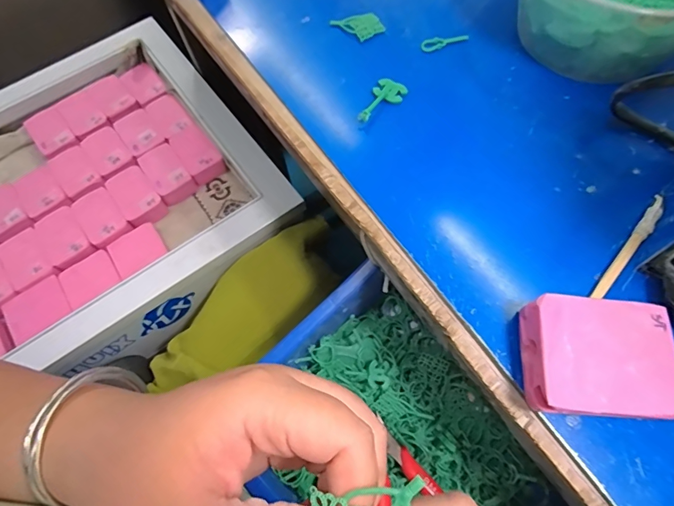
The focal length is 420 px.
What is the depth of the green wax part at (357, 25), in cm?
36.3
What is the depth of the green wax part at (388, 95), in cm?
31.9
